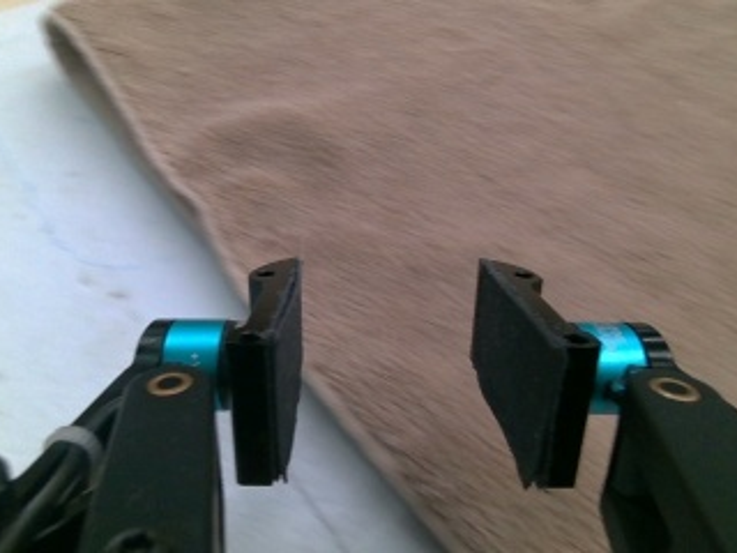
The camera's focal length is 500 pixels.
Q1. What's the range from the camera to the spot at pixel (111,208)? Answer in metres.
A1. 0.182 m

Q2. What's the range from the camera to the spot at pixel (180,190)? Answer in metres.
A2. 0.185 m

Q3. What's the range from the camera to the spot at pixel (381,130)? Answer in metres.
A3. 0.226 m

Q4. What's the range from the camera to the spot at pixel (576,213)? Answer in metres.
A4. 0.206 m

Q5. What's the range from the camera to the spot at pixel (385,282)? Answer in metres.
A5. 0.174 m

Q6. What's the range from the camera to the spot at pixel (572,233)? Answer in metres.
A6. 0.198 m

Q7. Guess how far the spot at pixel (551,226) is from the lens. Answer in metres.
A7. 0.200 m

